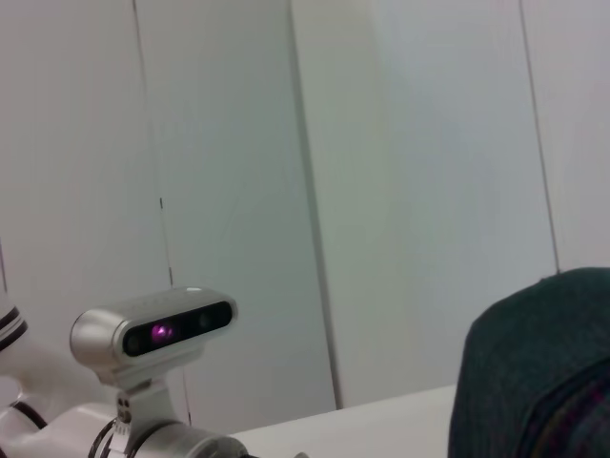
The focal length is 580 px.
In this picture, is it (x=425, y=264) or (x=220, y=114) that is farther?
(x=220, y=114)

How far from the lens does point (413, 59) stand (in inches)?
31.58

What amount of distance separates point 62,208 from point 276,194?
404 millimetres

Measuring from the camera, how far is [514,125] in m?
0.649

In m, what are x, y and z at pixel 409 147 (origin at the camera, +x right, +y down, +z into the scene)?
(0.144, -0.122, 0.846)

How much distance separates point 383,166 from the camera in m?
0.921

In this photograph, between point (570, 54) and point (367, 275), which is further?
point (367, 275)

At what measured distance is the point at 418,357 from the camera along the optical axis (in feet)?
3.003

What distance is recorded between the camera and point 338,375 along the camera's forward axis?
1178 mm

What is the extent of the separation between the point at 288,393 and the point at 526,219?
669 millimetres

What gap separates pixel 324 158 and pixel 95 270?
18.83 inches

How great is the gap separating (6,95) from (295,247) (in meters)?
0.609

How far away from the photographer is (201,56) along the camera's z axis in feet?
3.769

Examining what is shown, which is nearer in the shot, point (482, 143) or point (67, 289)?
point (482, 143)

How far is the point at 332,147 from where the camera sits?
1.073m

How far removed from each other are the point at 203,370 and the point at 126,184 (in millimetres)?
387

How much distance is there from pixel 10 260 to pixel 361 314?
64.7 centimetres

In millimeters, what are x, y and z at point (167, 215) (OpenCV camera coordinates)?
(-279, -30, 1122)

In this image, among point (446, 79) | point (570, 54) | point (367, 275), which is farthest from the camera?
point (367, 275)

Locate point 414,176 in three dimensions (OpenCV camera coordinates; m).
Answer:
(0.151, -0.079, 0.848)

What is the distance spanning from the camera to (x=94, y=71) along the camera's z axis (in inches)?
43.46

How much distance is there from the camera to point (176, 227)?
3.688 feet

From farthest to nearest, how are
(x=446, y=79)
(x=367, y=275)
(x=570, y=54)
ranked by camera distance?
1. (x=367, y=275)
2. (x=446, y=79)
3. (x=570, y=54)
